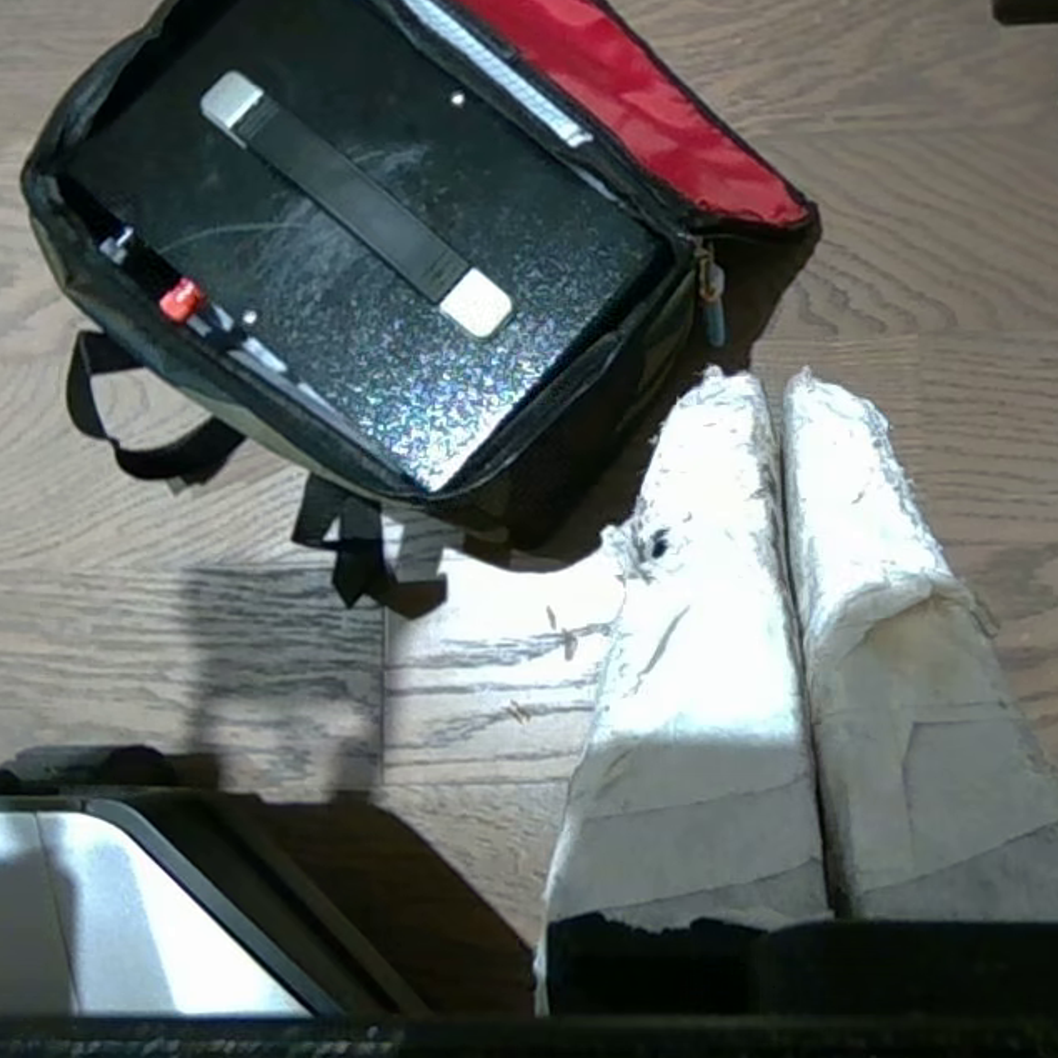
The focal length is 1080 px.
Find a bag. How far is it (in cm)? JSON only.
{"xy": [602, 392], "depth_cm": 53.2}
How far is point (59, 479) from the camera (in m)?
0.673
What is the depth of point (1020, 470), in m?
0.656
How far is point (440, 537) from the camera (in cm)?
63.4
